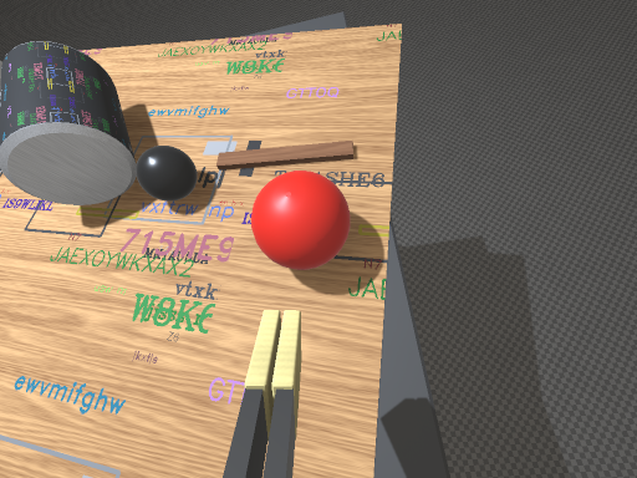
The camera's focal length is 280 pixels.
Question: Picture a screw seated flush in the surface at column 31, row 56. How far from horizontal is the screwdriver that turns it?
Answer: 75 degrees

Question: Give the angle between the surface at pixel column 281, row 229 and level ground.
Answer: 36 degrees

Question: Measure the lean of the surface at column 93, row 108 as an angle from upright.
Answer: 27 degrees

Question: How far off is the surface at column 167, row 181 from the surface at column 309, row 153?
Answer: 0.101 m

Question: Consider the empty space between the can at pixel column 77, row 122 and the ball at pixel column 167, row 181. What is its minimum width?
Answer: 0.012 m

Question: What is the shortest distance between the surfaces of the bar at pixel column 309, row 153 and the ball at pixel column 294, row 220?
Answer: 0.040 m

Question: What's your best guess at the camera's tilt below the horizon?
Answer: 65 degrees

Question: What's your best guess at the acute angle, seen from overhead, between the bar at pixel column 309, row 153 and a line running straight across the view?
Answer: 2 degrees

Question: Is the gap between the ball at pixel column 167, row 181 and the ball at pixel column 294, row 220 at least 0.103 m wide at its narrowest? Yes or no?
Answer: no

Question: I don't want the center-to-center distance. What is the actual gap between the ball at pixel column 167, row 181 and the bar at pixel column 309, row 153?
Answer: 0.015 m

